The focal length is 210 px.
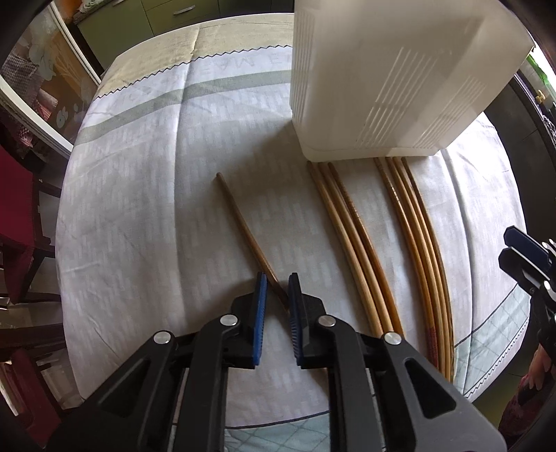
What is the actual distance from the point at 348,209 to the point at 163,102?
190mm

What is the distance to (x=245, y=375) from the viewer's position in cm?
11.6

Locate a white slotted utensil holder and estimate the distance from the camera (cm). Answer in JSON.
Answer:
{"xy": [386, 80], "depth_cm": 7.0}

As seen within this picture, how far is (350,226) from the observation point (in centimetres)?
13.5

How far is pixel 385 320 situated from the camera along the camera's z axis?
0.123 meters

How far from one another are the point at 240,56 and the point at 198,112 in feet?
0.299

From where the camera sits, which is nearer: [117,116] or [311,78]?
[311,78]

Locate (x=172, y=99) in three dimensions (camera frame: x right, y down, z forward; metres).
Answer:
(-0.098, -0.121, 0.158)

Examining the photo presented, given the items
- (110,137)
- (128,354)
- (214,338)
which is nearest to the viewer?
(214,338)

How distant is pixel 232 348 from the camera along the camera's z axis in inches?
2.77

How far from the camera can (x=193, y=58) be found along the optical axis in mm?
173

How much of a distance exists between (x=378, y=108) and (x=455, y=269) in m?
0.148

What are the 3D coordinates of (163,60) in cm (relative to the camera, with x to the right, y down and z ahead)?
(-13.8, -20.5, 17.4)

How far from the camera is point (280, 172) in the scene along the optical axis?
14.4cm

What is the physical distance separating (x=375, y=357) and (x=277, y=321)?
2.80 inches

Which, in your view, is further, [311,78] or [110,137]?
[110,137]

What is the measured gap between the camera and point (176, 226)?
5.29 inches

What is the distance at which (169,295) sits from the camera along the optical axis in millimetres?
125
